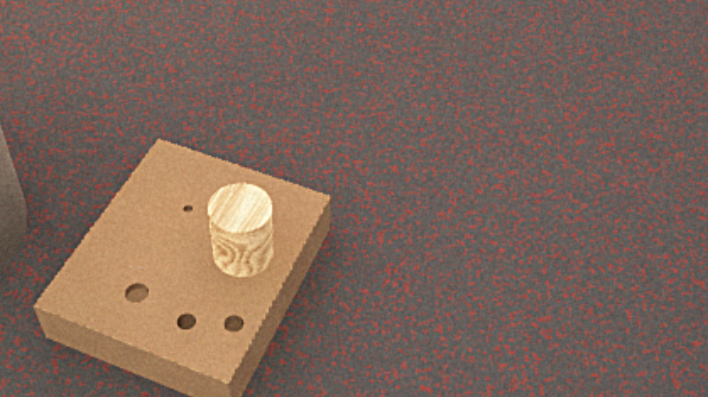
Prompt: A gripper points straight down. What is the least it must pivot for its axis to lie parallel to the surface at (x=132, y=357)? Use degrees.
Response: ~0°

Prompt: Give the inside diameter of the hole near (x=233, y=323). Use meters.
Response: ~0.01m

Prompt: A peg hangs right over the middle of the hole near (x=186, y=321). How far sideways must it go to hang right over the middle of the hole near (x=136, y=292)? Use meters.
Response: ~0.03m

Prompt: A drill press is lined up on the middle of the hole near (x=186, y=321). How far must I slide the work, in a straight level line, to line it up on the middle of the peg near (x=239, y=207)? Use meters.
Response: ~0.05m

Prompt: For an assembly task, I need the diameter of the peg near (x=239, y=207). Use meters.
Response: ~0.03m

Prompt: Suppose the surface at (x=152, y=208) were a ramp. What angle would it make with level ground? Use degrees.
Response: ~0°

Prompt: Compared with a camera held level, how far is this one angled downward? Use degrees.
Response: ~50°

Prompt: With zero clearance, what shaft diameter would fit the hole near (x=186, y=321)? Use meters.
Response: ~0.01m

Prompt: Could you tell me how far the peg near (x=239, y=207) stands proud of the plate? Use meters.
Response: ~0.04m

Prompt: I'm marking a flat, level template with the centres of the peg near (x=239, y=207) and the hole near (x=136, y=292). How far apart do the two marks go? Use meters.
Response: ~0.06m

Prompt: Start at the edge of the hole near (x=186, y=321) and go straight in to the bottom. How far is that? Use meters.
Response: ~0.01m

